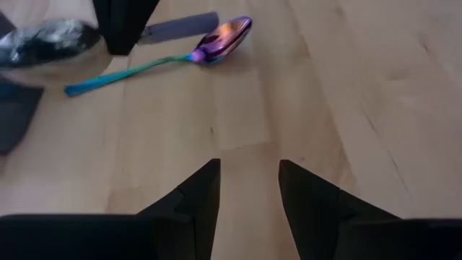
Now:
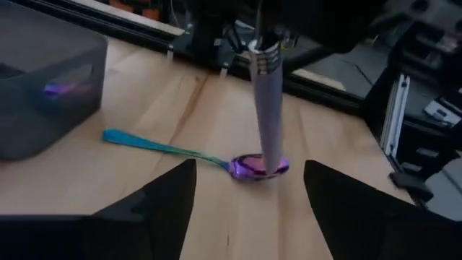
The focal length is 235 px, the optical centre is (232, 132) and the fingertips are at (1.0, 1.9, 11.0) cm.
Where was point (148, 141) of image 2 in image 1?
[108, 76]
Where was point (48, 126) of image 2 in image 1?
[13, 109]
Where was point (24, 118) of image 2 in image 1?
out of view
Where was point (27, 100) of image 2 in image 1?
out of view
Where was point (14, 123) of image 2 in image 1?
out of view
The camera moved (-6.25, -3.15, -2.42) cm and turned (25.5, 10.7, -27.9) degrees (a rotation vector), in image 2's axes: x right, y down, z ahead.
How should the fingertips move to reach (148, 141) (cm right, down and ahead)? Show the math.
Same point in image 1: (108, 76)
Lens distortion: small
Corrected for the turn = (108, 76) rotated by (-25.5, -10.7, 27.9) degrees = (76, 113)
Shift in x = 76 - 148 = -72 px
Pixels from centre = 76 - 232 = -156 px
Depth = (focal length * move right - pixels from centre * move ahead) / shift = (235 * (-6.25) - (-156) * (-2.42)) / (-72) = (-1468.75 - 377.52) / (-72) = -1846.27 / (-72) = 25.6 cm
Right of the camera: about -9.3 cm
Down from the camera: about 1.1 cm
Offset = (right, down, depth) - fingertips = (-9.3, 1.1, 25.6) - (1.0, 1.9, 11.0) = (-10.3, -0.8, 14.6) cm
Would closing now pinch that exact spot? no
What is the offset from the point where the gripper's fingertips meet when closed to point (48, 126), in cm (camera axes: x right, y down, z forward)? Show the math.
Same point in image 1: (13, 109)
Lens distortion: small
Corrected for the turn = (13, 109) rotated by (-25.5, -10.7, 27.9) degrees = (-51, 87)
Shift in x = -51 - 48 = -99 px
Pixels from centre = -51 - 232 = -283 px
Depth = (focal length * move right - pixels from centre * move ahead) / shift = (235 * (-6.25) - (-283) * (-2.42)) / (-99) = (-1468.75 - 684.86) / (-99) = -2153.61 / (-99) = 21.8 cm
Right of the camera: about -17.3 cm
Down from the camera: about -0.6 cm
Offset = (right, down, depth) - fingertips = (-17.3, -0.6, 21.8) - (1.0, 1.9, 11.0) = (-18.3, -2.5, 10.8) cm
Would closing now pinch that exact spot? no
